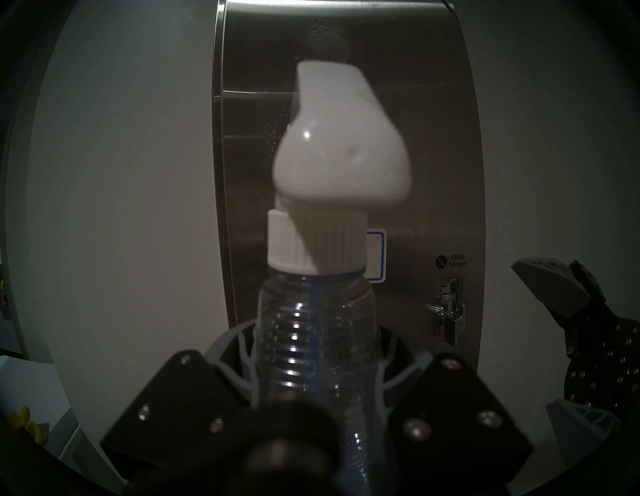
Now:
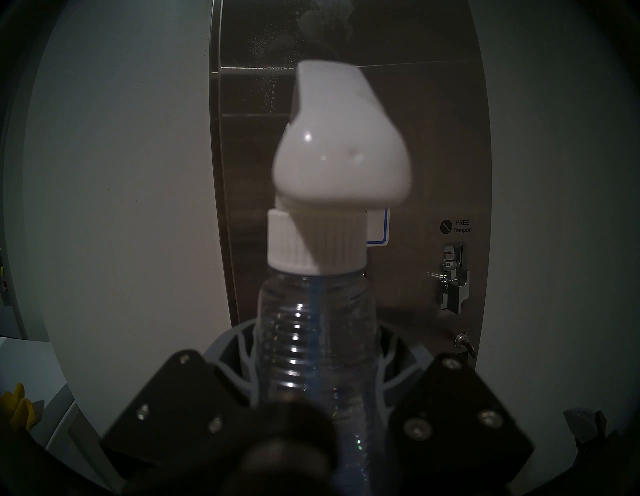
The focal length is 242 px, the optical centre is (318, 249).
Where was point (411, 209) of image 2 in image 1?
[407, 246]
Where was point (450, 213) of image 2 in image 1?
[445, 248]
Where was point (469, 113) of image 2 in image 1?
[462, 151]
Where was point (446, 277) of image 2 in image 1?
[443, 310]
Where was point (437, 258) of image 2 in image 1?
[433, 291]
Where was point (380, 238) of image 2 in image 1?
[377, 274]
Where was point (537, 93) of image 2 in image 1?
[531, 123]
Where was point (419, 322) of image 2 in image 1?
hidden
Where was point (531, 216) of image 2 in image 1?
[525, 246]
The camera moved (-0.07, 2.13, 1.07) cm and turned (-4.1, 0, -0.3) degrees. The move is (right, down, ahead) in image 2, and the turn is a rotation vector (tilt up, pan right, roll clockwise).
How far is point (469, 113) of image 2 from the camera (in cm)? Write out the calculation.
Same point in image 1: (462, 151)
Lens distortion: too large to triangulate
Depth by eye ~ 25.1 cm
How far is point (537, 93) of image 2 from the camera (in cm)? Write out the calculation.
Same point in image 1: (531, 123)
Lens distortion: too large to triangulate
Depth by eye ~ 27.1 cm
